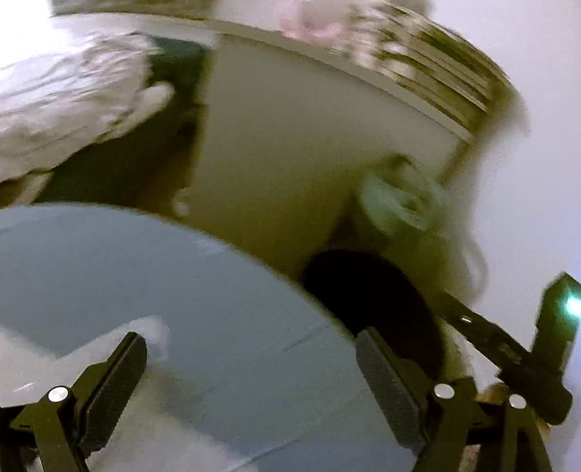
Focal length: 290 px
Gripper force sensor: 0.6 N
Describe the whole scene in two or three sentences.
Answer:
A rounded, blue-grey surface fills much of the foreground, with black gripper parts along the bottom and right edges. Behind it are a dark round shape, a greenish bag-like item and a plain pale panel with cluttered items along its top. Pale crumpled fabric lies at the upper left, and much of the picture is blurry.
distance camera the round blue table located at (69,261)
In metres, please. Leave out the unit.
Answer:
0.191
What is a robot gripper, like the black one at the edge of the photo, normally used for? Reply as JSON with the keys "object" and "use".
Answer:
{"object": "robot gripper", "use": "grasping and holding objects"}
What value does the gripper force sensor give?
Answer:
0.6 N
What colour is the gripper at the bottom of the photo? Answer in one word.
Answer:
Black
